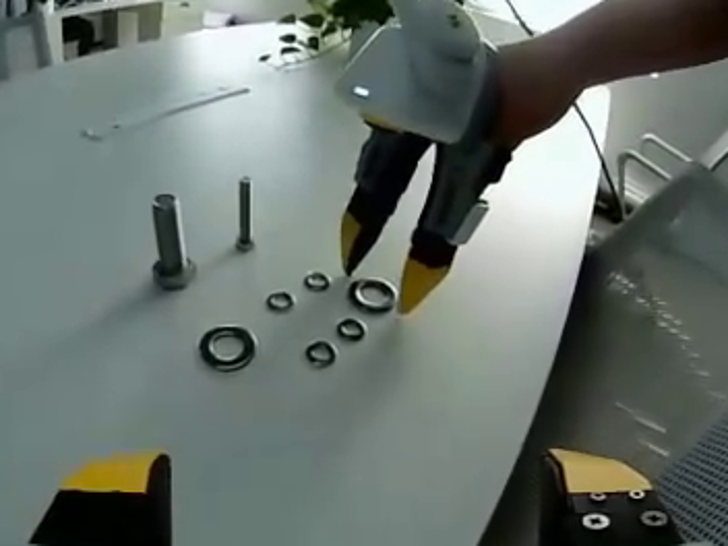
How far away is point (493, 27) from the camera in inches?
87.13

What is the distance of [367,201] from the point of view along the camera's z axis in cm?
30.0

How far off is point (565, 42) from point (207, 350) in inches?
11.53

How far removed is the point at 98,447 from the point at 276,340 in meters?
0.131

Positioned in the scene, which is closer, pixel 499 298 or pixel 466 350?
pixel 466 350

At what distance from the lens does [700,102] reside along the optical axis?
1759mm

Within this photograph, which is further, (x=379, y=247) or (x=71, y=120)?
(x=71, y=120)

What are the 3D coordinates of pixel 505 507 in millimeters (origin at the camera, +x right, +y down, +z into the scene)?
(79, 128, 208)

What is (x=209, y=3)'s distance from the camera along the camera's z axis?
3.137 m

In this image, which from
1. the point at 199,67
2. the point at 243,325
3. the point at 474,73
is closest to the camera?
the point at 474,73

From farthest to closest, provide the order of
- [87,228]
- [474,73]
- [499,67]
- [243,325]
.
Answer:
1. [87,228]
2. [243,325]
3. [499,67]
4. [474,73]

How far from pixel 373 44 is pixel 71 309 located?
0.261 metres

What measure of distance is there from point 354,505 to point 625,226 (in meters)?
0.389

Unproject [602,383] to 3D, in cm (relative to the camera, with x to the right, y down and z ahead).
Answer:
(18.0, 8.3, 28.8)

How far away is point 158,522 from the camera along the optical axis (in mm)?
76

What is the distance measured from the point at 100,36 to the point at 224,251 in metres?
3.507

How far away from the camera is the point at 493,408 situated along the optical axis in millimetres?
260

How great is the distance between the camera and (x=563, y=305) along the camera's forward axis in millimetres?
355

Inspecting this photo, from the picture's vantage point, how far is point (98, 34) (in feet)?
8.521

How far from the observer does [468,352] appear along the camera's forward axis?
294 mm

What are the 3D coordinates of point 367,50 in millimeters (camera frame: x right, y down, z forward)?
(3, -113, 203)

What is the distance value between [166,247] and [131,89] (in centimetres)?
55.2

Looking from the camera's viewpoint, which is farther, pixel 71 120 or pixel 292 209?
pixel 71 120
